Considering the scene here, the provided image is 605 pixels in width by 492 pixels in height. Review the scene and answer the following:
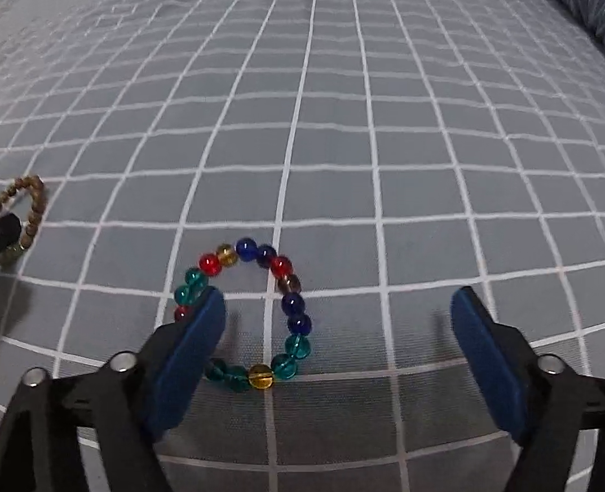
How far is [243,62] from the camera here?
0.255 m

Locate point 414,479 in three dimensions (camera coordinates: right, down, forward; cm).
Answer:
(3.9, 9.2, 10.7)

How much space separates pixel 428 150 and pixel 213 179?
0.417 ft

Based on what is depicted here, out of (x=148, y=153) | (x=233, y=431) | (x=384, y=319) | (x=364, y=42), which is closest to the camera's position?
(x=233, y=431)

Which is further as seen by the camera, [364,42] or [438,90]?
[364,42]

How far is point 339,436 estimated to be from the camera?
0.118 meters

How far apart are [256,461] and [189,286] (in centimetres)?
7.9

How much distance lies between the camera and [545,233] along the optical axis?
159 mm

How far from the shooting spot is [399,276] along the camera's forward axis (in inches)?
5.96

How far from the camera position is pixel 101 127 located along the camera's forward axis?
0.214 m

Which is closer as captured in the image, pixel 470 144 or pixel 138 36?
pixel 470 144

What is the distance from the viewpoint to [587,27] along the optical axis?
35.3cm

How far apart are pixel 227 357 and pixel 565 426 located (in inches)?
4.71

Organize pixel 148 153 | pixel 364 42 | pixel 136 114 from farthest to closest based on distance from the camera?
1. pixel 364 42
2. pixel 136 114
3. pixel 148 153

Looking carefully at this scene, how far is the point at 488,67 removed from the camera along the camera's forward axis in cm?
26.1

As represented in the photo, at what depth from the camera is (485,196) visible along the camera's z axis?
0.175 m

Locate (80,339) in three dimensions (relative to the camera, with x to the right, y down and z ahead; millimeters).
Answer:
(-104, 46, 134)

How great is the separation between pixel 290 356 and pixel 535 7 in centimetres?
64.5

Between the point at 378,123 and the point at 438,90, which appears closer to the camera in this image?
the point at 378,123

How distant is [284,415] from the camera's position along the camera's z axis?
123mm

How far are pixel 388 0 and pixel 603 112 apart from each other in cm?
28.9

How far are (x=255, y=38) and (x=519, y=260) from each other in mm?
287

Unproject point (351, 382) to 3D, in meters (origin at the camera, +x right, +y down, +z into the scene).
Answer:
(0.018, 0.054, 0.129)
